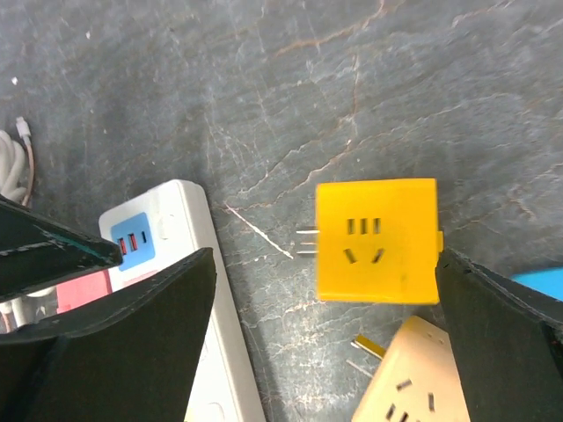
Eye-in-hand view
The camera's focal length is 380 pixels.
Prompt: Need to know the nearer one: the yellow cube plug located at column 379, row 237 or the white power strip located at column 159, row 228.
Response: yellow cube plug

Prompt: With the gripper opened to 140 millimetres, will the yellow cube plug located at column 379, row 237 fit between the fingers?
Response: yes

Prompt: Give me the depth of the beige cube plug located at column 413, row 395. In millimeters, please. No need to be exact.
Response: 171

